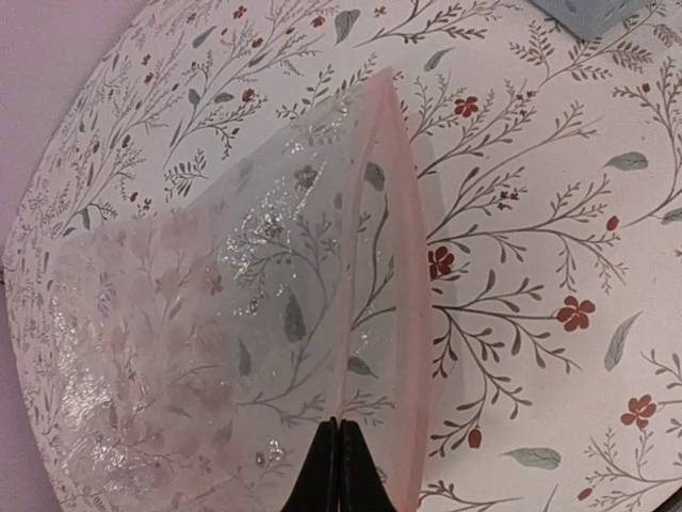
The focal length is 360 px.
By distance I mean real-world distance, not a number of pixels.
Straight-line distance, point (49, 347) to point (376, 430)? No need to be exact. 423 mm
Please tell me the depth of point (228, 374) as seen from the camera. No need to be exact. 222 mm
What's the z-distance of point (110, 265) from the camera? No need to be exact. 300 mm
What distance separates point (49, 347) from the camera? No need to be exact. 350 mm
